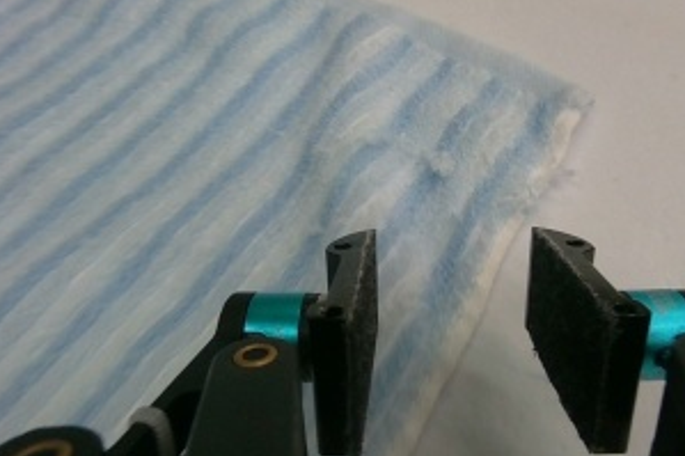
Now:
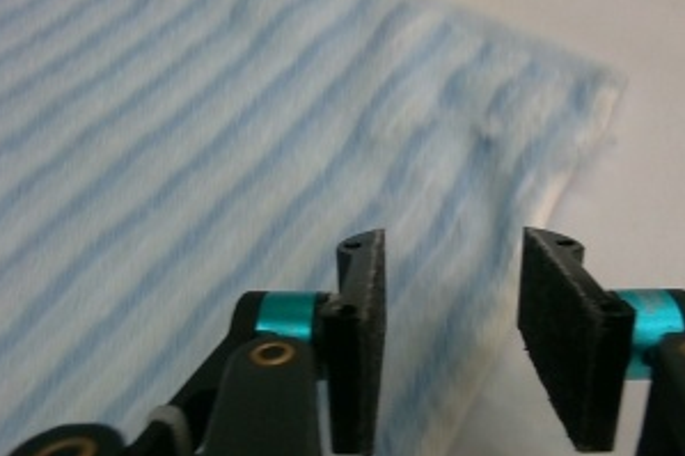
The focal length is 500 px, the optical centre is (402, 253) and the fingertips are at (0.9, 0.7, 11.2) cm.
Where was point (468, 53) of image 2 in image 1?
[428, 69]
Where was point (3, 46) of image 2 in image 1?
out of view
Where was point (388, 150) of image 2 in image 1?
[335, 167]
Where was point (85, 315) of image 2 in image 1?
[58, 314]
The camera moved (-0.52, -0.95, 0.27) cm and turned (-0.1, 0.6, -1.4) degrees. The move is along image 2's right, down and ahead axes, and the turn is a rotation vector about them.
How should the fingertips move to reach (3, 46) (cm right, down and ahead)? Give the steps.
Match in image 1: out of view, so can't triangulate
Depth by eye ≈ 18.3 cm
Right of the camera ≈ -14.8 cm
Down from the camera ≈ -7.7 cm
Offset = (right, down, depth) − fingertips = (-14.8, -7.7, 18.3) − (0.9, 0.7, 11.2) = (-15.7, -8.4, 7.1) cm
Would the fingertips close on that exact spot? no
